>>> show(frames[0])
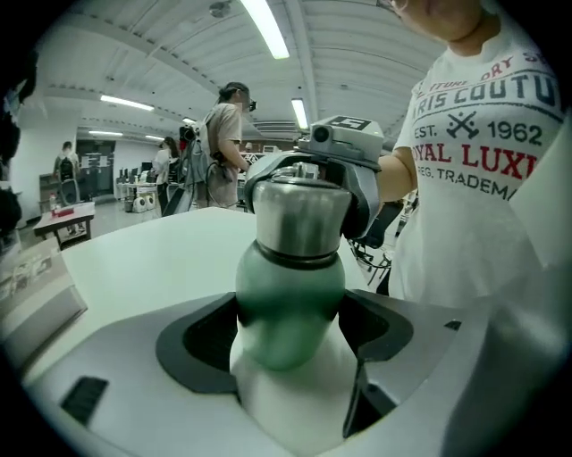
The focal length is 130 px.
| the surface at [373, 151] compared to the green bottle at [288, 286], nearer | The green bottle at [288, 286]. |
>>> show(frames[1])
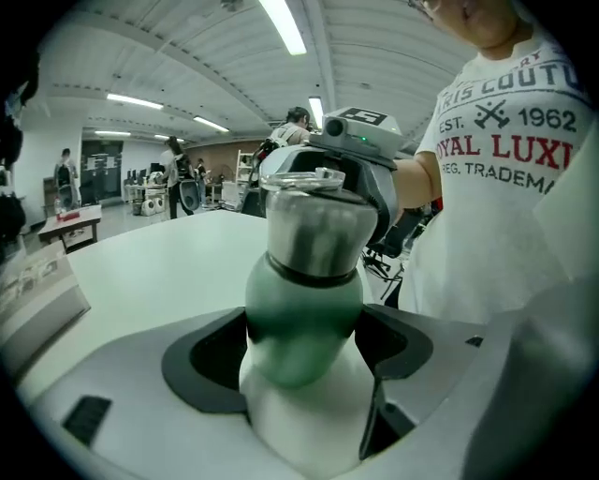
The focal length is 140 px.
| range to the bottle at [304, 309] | 7.2 centimeters. |
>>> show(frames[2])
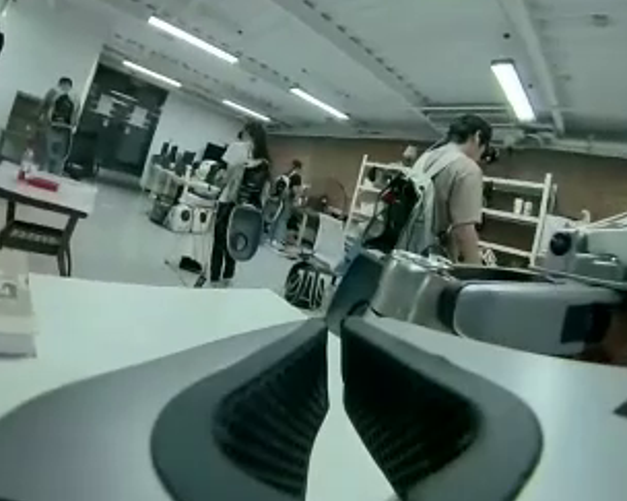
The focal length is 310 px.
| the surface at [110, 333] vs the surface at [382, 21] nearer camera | The surface at [110, 333]. |
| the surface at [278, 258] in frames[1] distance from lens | 7.8 centimeters. |
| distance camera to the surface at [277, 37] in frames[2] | 323.0 centimeters. |
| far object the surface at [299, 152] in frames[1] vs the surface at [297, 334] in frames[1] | The surface at [299, 152] in frames[1]. |
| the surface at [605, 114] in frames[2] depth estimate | 263.1 centimeters. |
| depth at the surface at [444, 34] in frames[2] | 231.9 centimeters. |
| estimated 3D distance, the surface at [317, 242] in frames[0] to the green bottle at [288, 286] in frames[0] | 3.1 centimeters. |
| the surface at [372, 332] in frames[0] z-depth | 6.4 centimeters. |
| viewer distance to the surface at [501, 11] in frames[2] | 174.3 centimeters. |
